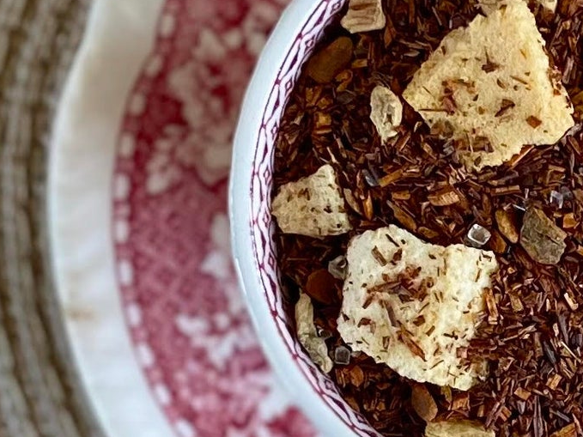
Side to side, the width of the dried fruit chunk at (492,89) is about 20 mm.
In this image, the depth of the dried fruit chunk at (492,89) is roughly 231 mm.
